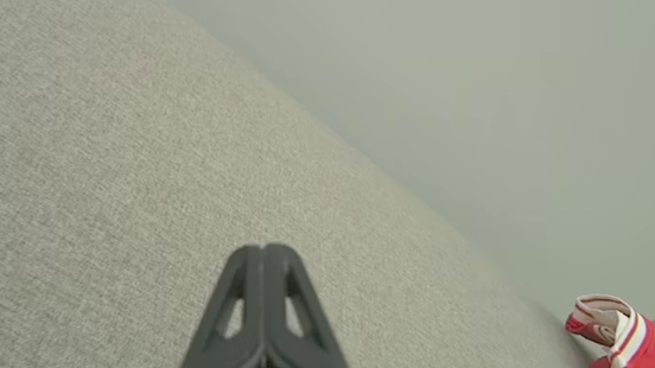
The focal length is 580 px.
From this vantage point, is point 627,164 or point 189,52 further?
point 627,164

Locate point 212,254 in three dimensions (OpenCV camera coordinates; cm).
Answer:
(-4.9, 3.0, 24.4)

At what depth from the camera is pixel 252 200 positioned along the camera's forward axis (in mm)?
293

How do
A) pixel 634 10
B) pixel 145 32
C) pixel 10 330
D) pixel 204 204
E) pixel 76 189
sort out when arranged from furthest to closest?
pixel 634 10
pixel 145 32
pixel 204 204
pixel 76 189
pixel 10 330

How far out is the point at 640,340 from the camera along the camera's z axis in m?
0.51

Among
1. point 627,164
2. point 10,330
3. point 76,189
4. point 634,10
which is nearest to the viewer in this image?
point 10,330

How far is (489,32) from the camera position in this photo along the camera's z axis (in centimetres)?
73.0

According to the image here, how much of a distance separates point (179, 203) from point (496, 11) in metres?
0.57

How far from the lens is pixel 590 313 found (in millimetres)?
563

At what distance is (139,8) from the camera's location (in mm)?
361

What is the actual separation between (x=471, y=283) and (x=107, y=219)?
0.31m

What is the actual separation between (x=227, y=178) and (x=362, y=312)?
0.10 meters

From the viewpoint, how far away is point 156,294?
0.21m

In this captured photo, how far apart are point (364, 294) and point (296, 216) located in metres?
0.06

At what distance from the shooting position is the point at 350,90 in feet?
2.50

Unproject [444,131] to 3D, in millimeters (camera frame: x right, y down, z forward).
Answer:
(148, -68, 792)

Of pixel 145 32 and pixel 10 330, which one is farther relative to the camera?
pixel 145 32

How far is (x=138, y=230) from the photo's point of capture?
0.724 feet

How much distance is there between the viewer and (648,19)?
724mm

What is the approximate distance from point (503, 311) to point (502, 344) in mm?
52

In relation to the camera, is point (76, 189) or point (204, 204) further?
point (204, 204)

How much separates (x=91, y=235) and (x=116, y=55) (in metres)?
0.13

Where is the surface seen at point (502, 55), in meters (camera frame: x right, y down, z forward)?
(0.205, -0.153, 0.743)
